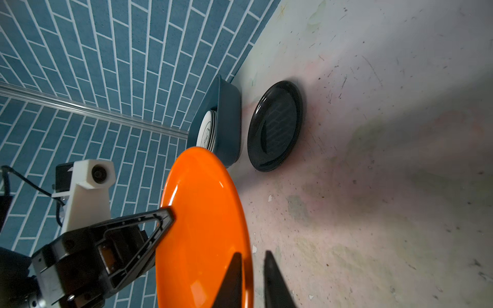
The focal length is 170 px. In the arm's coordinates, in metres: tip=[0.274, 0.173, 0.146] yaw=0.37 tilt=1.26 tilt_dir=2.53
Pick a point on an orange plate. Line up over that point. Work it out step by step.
Orange plate: pixel (208, 234)
Where the gripper would land: (378, 255)
Gap right in the image ≈ -0.045 m
Gap up in the image ≈ 0.015 m
Image right, in the arm's axes = (cos(yaw), sin(yaw)) = (cos(0.37), sin(0.37)) = (0.932, 0.362)
Image up, in the arm's axes = (-sin(yaw), cos(yaw)) = (-0.362, 0.932)
Move = gap right × image right + gap up × image up = -0.045 × (0.932, 0.362) + 0.015 × (-0.362, 0.932) = (-0.047, -0.002) m
New position = tip + move = (0.274, 0.173) + (-0.047, -0.002) = (0.227, 0.171) m
Distance to move = √((-0.047)² + (-0.002)²) = 0.047 m
Lined up before moving (within 0.02 m)? 0.047 ≥ 0.02, so no
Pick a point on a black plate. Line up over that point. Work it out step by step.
Black plate: pixel (274, 128)
Where the gripper would land: (378, 255)
Gap right in the image ≈ -0.108 m
Gap up in the image ≈ 0.191 m
Image right, in the arm's axes = (cos(yaw), sin(yaw)) = (cos(0.37), sin(0.37)) = (0.932, 0.362)
Image up, in the arm's axes = (-sin(yaw), cos(yaw)) = (-0.362, 0.932)
Move = gap right × image right + gap up × image up = -0.108 × (0.932, 0.362) + 0.191 × (-0.362, 0.932) = (-0.170, 0.139) m
New position = tip + move = (0.274, 0.173) + (-0.170, 0.139) = (0.104, 0.312) m
Distance to move = √((-0.170)² + 0.139²) = 0.220 m
Lined up before moving (within 0.02 m)? 0.220 ≥ 0.02, so no
